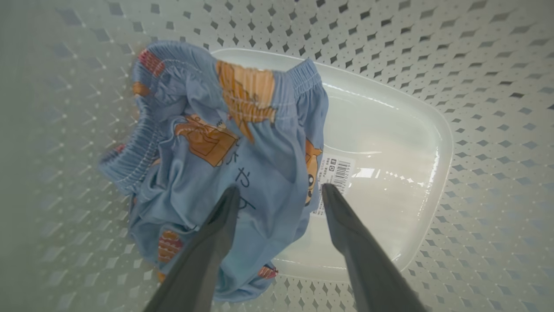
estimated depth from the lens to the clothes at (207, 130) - 138 mm.
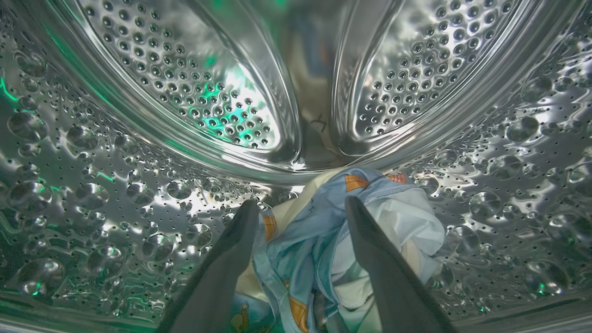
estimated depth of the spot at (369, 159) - 281 mm.
